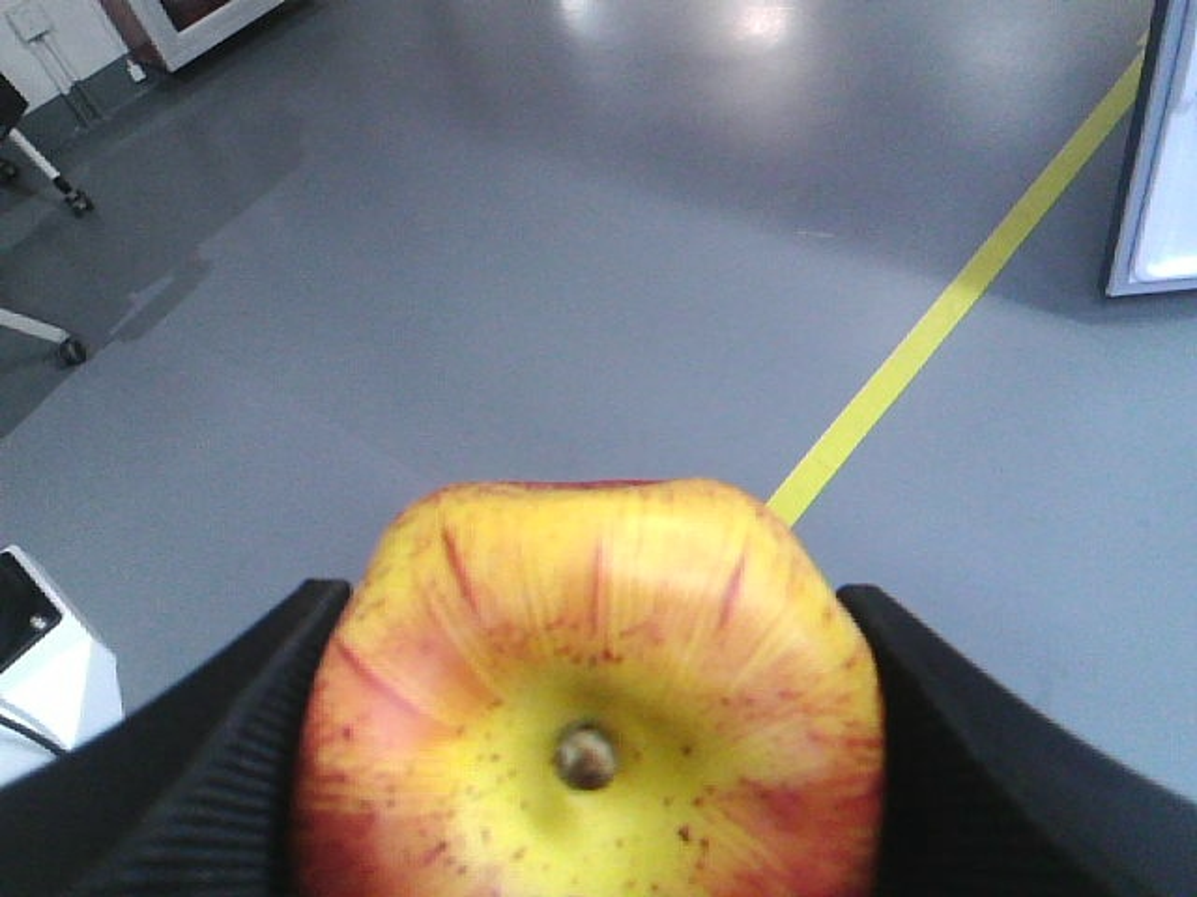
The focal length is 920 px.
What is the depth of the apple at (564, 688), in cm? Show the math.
Real span ≈ 5.9 cm
Edges: (315, 688), (878, 688)
Apparent span = 878 - 315 = 563 px
Depth = focal length * real span / apparent span = 920 * 5.9 / 563 = 9.6 cm
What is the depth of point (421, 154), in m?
2.408
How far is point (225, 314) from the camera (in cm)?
211.3
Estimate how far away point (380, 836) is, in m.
0.090
